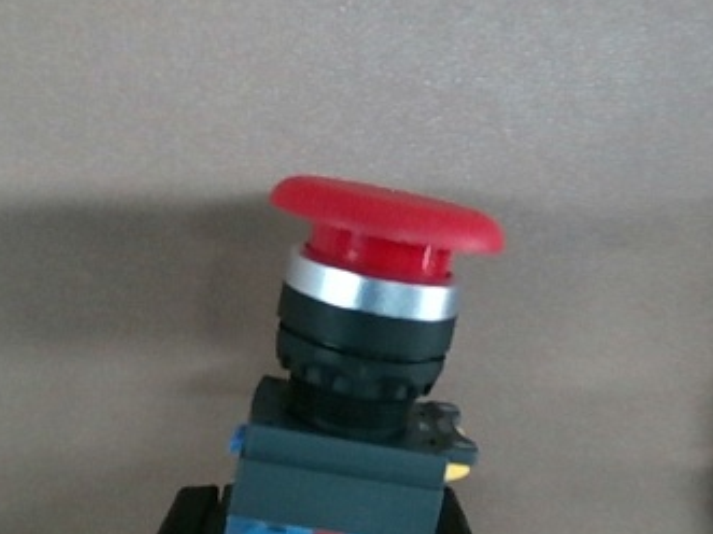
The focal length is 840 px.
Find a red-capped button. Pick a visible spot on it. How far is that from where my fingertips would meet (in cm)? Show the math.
Where the fingertips would meet: pixel (318, 530), depth ~ 16.4 cm
Red-capped button: pixel (380, 233), depth ~ 12.3 cm
Forward = object depth - fingertip depth = 12.3 - 16.4 = -4.1 cm
Right of the fingertips ~ 1.2 cm
Down from the fingertips ~ -5.9 cm
Straight-line distance = sqrt(forward**2 + right**2 + down**2) = sqrt((-4.1)**2 + 1.2**2 + (-5.9)**2) = 7.3 cm
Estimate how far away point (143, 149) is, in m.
0.167
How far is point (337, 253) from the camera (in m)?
0.128
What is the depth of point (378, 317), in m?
0.124
